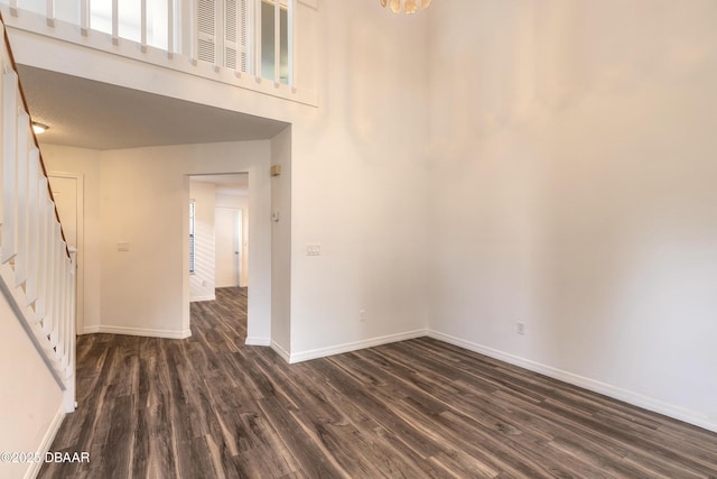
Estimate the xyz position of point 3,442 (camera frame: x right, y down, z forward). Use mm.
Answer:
(-1542, 882, 1427)

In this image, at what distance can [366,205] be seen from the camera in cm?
376

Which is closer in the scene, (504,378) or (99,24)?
(504,378)

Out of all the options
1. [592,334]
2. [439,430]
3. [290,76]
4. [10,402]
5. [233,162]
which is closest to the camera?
[10,402]

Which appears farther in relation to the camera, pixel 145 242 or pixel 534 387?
pixel 145 242

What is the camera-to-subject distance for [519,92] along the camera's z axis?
3217 mm

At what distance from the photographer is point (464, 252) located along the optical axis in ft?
12.3

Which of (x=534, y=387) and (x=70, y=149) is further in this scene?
(x=70, y=149)

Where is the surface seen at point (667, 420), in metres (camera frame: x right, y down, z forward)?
(2.16, 1.26, 2.29)

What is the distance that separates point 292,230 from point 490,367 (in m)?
2.38

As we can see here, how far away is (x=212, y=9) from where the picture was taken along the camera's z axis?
3926 mm

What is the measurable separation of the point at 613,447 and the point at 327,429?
5.85 feet

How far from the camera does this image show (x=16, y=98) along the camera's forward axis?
4.92 feet

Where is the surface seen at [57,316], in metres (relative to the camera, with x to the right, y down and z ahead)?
(-1.86, 0.48, 2.03)

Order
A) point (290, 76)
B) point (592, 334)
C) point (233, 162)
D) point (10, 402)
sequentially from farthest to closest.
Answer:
point (233, 162), point (290, 76), point (592, 334), point (10, 402)

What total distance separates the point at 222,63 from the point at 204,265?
4.21m

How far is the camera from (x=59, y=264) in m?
2.15

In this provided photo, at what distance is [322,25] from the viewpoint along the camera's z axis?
346cm

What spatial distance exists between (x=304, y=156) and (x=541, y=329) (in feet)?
9.33

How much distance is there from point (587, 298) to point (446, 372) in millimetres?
1376

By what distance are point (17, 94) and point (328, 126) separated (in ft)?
7.94

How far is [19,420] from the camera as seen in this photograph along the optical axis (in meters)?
1.59

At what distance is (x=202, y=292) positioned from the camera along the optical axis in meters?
6.53
